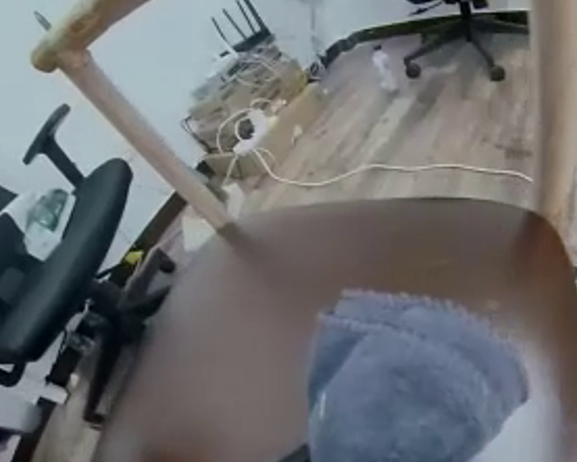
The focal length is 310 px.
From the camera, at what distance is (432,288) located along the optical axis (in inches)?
7.48

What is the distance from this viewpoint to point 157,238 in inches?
56.28

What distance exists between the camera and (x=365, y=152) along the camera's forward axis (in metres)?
1.092

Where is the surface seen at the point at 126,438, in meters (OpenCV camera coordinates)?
(-0.157, 0.180, 0.240)

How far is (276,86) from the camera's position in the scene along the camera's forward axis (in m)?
1.447

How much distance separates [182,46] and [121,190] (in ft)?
3.394

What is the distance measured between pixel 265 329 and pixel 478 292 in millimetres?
157

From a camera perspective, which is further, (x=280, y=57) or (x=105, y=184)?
(x=280, y=57)

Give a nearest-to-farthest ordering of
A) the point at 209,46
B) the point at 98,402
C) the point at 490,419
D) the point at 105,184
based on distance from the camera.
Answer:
the point at 490,419, the point at 105,184, the point at 98,402, the point at 209,46

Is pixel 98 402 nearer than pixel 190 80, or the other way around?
pixel 98 402

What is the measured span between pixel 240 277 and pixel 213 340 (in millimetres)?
63

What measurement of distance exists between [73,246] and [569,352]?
77.7cm

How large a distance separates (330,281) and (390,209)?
0.082 meters

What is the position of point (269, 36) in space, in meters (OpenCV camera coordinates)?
(-0.107, -0.915, 1.439)

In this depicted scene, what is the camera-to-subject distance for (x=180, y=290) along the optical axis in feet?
1.103

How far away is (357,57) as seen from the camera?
1.833 metres

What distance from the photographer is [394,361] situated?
0.243 ft

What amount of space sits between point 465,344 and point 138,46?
162.1 cm

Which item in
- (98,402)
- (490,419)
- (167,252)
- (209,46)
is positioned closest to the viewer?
(490,419)

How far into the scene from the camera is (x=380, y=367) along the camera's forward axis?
0.075 m

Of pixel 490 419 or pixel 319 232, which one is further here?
pixel 319 232

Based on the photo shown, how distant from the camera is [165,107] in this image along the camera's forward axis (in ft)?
4.623

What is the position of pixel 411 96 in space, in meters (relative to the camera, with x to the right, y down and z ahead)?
(0.480, -0.568, 1.224)
